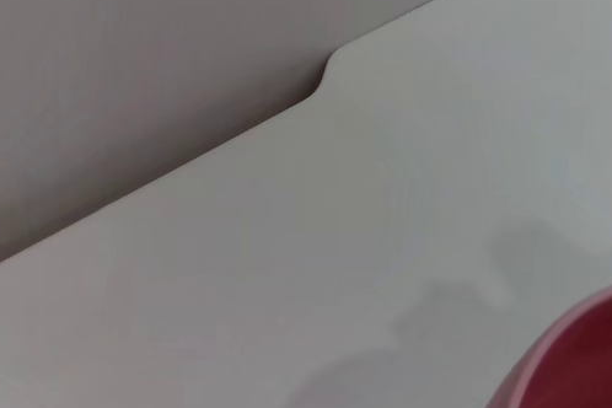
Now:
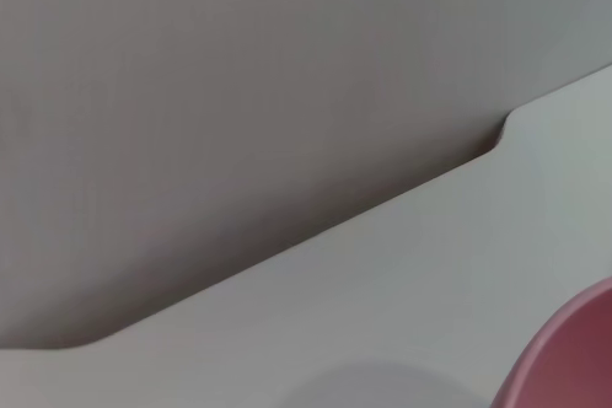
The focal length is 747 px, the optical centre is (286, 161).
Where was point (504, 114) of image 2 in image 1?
[329, 53]
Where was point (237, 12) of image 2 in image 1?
out of view
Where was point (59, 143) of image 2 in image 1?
out of view
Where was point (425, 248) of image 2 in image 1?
[226, 214]
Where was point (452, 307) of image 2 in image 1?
[251, 279]
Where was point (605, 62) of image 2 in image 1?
out of view
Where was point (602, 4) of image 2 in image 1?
out of view
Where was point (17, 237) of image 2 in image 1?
out of view
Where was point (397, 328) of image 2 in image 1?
[184, 311]
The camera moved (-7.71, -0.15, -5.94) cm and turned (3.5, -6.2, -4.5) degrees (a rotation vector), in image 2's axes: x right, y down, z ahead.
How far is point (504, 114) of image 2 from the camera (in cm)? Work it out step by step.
Same point in image 1: (329, 53)
Lens distortion: small
Corrected for the turn = (329, 53) rotated by (-3.5, 6.2, 4.5) degrees = (417, 105)
Shift in x = 417 - 504 = -87 px
Pixels from centre = 417 - 286 = 131 px
Depth = (focal length * move right - pixels from centre * move ahead) / shift = (747 * (-7.71) - 131 * (-5.94)) / (-87) = (-5759.37 - (-778.14)) / (-87) = -4981.23 / (-87) = 57.3 cm
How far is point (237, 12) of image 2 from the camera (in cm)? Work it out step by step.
Same point in image 1: out of view, so can't triangulate
Estimated depth ≈ 32.3 cm
